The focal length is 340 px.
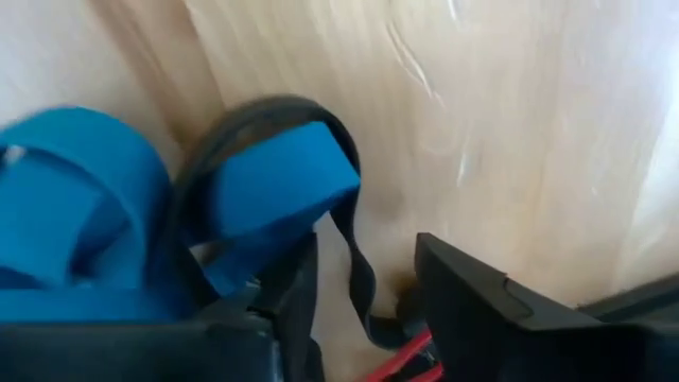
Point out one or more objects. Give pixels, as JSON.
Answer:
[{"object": "thin black band", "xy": [362, 281]}]

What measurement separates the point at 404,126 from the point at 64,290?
0.310 feet

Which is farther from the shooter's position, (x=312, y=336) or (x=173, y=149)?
(x=312, y=336)

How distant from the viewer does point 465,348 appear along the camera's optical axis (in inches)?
3.13

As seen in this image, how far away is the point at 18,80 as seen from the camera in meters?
0.074

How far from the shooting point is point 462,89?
0.097m

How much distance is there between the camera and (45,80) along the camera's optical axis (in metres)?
0.075

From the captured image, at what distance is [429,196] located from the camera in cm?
11.3

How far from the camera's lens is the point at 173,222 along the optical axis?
84 mm

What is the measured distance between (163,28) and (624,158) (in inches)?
5.94

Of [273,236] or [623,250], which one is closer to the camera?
[273,236]

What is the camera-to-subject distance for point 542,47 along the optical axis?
0.096 meters

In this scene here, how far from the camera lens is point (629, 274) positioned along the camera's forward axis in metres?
0.160

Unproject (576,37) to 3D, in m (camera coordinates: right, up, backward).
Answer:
(0.067, 0.043, -0.096)

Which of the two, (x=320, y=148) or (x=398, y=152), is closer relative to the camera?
(x=320, y=148)

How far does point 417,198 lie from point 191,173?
0.068 metres

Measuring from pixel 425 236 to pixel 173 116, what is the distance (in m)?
0.078

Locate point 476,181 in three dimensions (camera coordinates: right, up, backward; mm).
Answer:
(46, 3, -114)
